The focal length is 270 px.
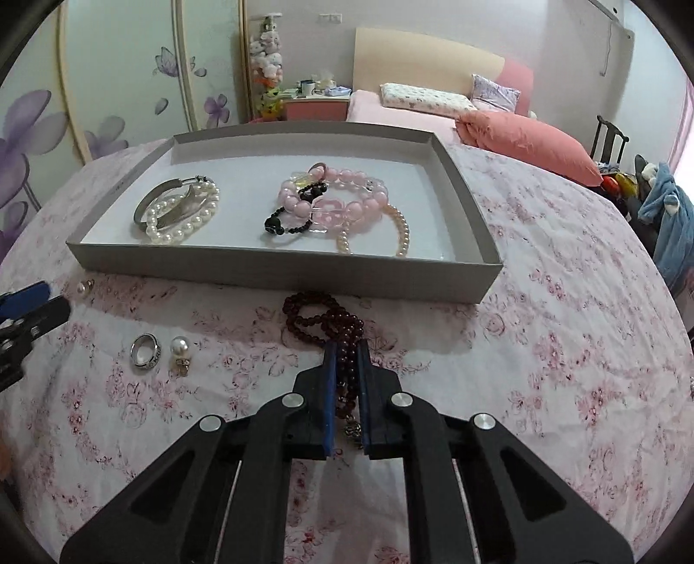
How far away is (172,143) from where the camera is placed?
0.258m

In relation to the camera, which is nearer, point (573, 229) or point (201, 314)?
point (201, 314)

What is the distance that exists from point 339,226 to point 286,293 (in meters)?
0.062

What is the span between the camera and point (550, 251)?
7.45 inches

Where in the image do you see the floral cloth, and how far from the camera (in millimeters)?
(564, 369), 120 millimeters

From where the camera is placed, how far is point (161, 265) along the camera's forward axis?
0.139 meters

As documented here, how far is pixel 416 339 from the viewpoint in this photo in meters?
0.135

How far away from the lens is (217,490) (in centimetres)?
4.4

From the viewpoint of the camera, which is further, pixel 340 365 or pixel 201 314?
pixel 201 314

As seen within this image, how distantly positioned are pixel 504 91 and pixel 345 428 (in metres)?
2.358

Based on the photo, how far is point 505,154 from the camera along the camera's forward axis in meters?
0.874

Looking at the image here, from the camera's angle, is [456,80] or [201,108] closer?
[201,108]

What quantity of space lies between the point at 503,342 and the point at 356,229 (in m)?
0.123

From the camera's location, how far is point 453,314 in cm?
14.6

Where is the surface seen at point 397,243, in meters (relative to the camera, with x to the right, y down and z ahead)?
(0.034, -0.026, 0.179)

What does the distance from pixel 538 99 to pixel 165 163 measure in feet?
8.802

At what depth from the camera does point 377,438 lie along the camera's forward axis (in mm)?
62

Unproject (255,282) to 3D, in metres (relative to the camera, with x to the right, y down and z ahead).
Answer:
(-0.051, 0.000, 0.144)

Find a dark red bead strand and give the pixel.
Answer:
[323,317]
